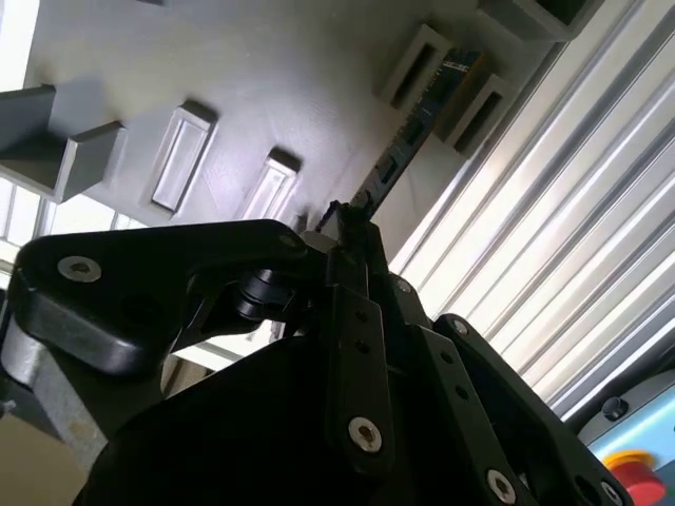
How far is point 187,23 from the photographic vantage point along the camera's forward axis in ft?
0.608

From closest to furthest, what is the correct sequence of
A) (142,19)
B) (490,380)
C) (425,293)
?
1. (490,380)
2. (142,19)
3. (425,293)

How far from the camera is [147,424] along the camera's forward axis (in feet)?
0.195

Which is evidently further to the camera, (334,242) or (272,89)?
(272,89)

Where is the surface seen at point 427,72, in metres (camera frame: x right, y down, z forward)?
(0.041, -0.081, 0.187)

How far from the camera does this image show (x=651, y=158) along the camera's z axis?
0.220 m

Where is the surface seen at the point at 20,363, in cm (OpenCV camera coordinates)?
(-5.4, 1.9, 7.0)

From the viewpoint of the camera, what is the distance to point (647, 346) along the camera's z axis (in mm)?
280

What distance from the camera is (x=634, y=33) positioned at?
7.60 inches

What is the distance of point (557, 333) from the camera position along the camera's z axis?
276mm

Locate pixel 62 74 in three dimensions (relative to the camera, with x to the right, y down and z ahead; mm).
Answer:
(-130, -85, 197)

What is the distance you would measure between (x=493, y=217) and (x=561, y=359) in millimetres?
125

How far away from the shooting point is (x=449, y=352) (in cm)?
9.4

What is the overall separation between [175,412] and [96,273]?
0.093 ft

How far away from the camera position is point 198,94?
199 mm

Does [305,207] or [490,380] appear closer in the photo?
[490,380]

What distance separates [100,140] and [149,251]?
14.2cm

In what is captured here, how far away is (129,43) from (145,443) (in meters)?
0.193

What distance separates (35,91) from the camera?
0.623 feet

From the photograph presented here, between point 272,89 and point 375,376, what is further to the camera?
point 272,89

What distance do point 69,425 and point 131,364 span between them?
0.042ft

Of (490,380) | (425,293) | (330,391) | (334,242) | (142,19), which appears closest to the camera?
(330,391)

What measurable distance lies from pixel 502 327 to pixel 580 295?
5.1 centimetres
